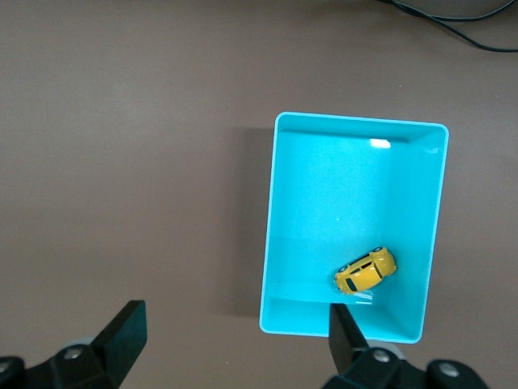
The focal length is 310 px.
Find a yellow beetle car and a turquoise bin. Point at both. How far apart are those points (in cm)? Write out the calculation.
Yellow beetle car: at (366, 271), depth ≈ 51.3 cm
Turquoise bin: at (357, 182), depth ≈ 53.9 cm
Offset in the image plane ≈ 14.8 cm
Depth offset = 53.9 - 51.3 = 2.6 cm
Distance = sqrt(offset in the image plane^2 + depth offset^2) = sqrt(14.8^2 + 2.6^2) = 15.0 cm
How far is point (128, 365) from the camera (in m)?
0.130
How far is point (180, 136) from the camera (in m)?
0.533
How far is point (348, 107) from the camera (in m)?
0.526
